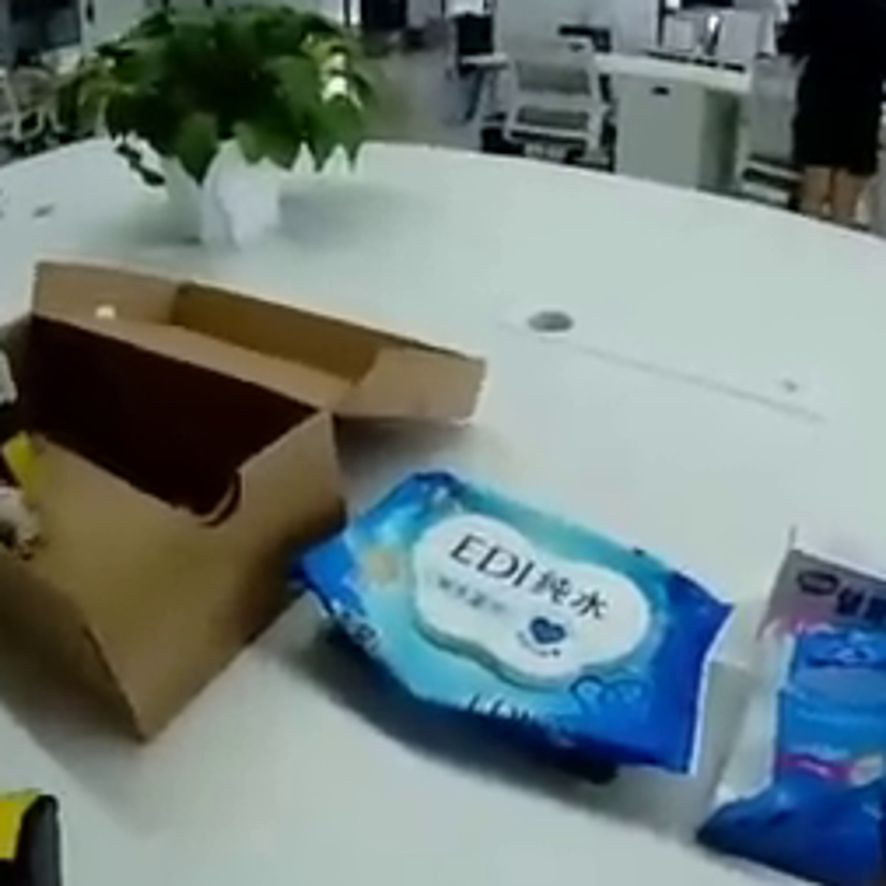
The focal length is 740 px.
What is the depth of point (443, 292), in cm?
68.3
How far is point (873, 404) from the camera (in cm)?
52.8
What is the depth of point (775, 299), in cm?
69.5
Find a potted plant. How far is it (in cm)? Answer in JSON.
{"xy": [211, 99], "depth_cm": 68.2}
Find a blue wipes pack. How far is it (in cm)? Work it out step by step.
Location: (492, 607)
Edges: (323, 543), (698, 691)
Span in the image = sqrt((698 - 323)^2 + (691 - 543)^2) = 403 px
True span: about 17.3 cm
Distance = focal length * true span / span in the image = 740 * 17.3 / 403 = 31.8 cm
